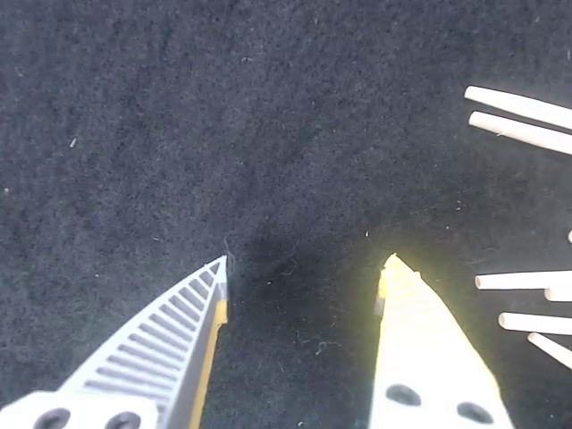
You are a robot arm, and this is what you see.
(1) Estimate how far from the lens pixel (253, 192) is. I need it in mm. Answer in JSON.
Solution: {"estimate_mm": 131}
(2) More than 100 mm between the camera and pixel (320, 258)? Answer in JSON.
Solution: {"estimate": true}
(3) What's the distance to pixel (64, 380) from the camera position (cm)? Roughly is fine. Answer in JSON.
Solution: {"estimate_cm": 14}
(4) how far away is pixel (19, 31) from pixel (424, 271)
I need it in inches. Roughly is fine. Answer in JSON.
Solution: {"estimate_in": 6}
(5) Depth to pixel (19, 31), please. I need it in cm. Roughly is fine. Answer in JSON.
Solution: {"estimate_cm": 12}
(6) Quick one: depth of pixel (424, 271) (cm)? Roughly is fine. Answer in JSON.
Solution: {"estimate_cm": 14}
